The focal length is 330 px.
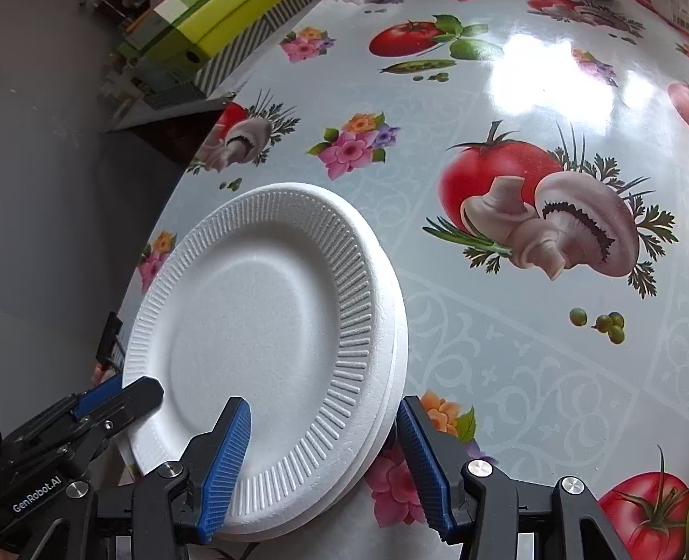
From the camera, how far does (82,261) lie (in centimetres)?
79.4

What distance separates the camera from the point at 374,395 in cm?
10.4

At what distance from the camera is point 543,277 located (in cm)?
11.8

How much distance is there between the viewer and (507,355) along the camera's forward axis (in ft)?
0.374

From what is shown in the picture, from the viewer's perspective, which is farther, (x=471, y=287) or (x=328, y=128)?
(x=328, y=128)

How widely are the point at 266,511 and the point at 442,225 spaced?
0.463 feet

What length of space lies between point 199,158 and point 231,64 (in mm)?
211

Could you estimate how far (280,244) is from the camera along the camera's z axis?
0.158m

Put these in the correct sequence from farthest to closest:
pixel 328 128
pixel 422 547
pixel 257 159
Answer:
pixel 257 159 > pixel 328 128 > pixel 422 547

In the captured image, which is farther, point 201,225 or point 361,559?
point 201,225

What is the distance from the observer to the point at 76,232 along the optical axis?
75.3 cm

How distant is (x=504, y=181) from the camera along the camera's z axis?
0.142 meters

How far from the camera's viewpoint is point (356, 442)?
0.327ft

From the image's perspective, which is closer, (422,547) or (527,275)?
(422,547)

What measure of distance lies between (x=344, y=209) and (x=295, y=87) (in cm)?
19.0

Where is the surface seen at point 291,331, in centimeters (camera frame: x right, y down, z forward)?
(-2.3, 2.2, 14.1)

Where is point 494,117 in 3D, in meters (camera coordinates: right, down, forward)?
(0.085, -0.093, 0.158)

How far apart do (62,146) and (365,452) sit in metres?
1.059

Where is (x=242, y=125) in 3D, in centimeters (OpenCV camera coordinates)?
(-8.6, -13.9, 26.2)

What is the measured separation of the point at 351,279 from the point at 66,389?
1273 millimetres

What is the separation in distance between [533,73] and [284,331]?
22.0 centimetres

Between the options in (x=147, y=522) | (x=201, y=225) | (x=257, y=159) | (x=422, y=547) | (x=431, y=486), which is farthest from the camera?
(x=257, y=159)

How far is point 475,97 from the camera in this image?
0.169 meters
